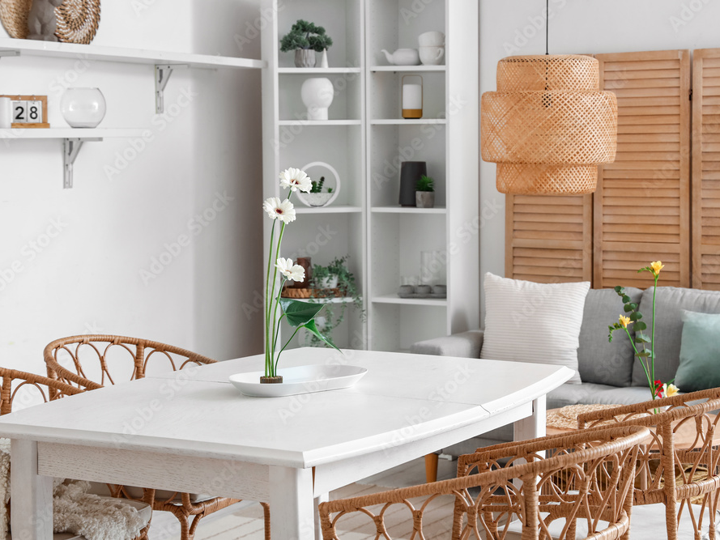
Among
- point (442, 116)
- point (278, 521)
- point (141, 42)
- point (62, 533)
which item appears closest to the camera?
point (278, 521)

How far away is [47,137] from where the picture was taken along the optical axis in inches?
127

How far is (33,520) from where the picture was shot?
2143mm

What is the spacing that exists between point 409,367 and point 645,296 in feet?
6.09

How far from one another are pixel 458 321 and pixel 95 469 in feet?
8.90

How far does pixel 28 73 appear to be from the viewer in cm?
339

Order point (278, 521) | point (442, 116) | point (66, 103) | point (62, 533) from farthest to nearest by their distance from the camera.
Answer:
point (442, 116)
point (66, 103)
point (62, 533)
point (278, 521)

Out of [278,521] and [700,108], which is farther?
[700,108]

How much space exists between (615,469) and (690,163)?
2.67 m

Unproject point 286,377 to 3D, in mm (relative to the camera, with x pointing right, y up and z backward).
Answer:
(-188, -275, -2479)

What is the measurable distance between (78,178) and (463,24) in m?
1.97

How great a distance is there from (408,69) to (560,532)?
2.77 metres

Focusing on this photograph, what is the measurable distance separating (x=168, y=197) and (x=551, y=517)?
8.07 feet

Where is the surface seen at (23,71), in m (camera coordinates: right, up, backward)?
(-1.17, 0.69, -3.37)

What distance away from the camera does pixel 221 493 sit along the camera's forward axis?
193 centimetres

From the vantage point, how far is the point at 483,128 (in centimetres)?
346

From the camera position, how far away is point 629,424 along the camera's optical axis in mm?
2279

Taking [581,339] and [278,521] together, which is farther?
[581,339]

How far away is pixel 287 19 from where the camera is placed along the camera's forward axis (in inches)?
182

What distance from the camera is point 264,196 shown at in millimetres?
4478

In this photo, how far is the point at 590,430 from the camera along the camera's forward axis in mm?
2080

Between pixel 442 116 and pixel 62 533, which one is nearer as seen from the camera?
pixel 62 533

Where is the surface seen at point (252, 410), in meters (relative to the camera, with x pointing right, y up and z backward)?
(-0.24, -0.32, -2.19)
